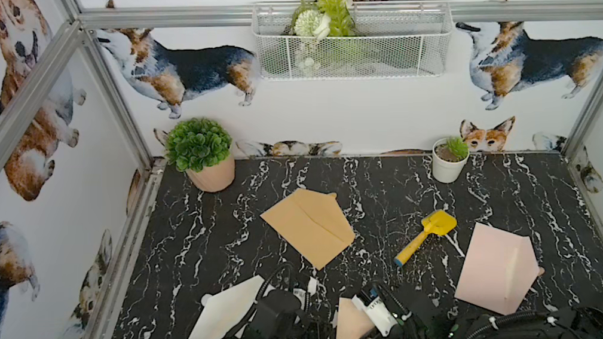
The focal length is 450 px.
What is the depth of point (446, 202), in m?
1.142
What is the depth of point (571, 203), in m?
1.143
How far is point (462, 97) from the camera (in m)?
1.148
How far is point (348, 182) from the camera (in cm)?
118.5
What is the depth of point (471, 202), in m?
1.145
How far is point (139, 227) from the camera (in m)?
1.121
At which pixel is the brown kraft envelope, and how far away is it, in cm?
(315, 222), 109.1 cm
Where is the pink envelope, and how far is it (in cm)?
(501, 269), 100.8 cm
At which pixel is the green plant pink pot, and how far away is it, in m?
(201, 149), 1.038 m
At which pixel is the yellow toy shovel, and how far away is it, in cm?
(440, 223), 108.9 cm
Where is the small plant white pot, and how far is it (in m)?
(450, 152), 1.125 m
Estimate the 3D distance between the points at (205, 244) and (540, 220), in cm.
82.0
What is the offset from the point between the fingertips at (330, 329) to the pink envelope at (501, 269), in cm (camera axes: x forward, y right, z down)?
13.8, 38.2, -9.4
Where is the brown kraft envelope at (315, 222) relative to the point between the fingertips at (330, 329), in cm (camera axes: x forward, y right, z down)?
22.1, -4.3, -19.4
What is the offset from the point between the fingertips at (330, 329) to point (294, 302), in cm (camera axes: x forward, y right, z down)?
-16.2, -5.3, -9.0
